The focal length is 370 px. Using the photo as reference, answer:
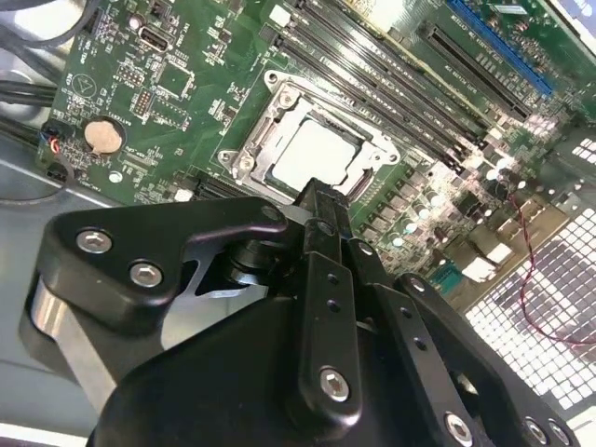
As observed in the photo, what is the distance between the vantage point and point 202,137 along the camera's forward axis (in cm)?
22.6

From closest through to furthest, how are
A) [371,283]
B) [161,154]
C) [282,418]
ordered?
1. [282,418]
2. [371,283]
3. [161,154]

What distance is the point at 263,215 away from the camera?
0.111 meters

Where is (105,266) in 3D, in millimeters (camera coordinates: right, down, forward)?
(-35, 9, 68)

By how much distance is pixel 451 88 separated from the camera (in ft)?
0.743

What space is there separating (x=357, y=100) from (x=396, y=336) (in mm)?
170

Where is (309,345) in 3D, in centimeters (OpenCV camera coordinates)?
(0.2, 2.4, 7.0)

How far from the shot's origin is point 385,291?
10.2 centimetres

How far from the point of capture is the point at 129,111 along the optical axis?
0.213m

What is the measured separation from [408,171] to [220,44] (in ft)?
0.474

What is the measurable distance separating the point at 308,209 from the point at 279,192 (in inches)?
4.02

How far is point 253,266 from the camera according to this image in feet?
0.365

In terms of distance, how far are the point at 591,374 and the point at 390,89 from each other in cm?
19.8

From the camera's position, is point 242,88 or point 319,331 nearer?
point 319,331

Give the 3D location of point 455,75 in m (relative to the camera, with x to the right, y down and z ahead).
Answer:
(0.097, -0.088, 0.222)

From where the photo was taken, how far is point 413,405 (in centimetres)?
7.0

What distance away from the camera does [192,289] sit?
0.328 feet

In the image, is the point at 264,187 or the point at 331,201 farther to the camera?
the point at 264,187

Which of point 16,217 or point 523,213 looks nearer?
point 16,217

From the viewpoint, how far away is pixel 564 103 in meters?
0.241

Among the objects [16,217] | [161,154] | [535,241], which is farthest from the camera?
[535,241]

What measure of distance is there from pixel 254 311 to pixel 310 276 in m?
0.016

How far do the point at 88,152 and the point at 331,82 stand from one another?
0.152m
